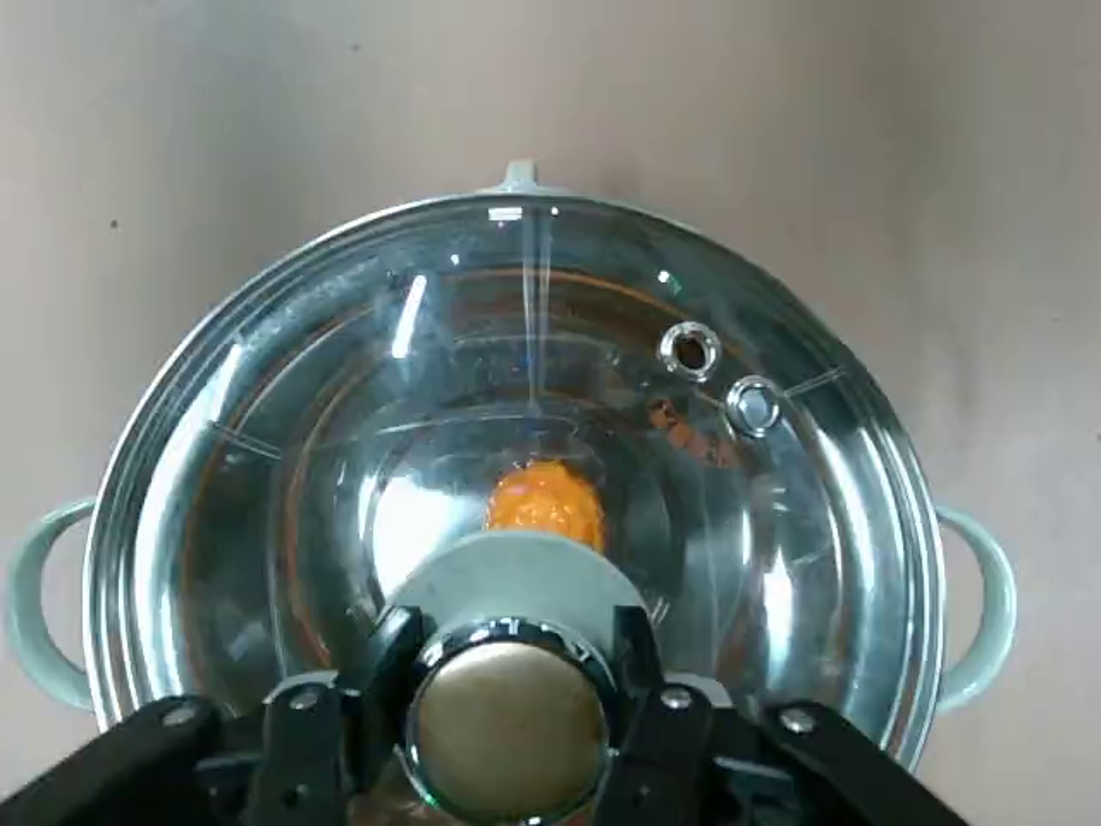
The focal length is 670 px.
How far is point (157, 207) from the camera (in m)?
0.310
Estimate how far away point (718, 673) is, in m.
0.193
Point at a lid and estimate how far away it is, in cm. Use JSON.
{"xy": [534, 357], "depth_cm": 19.3}
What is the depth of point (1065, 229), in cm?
31.7
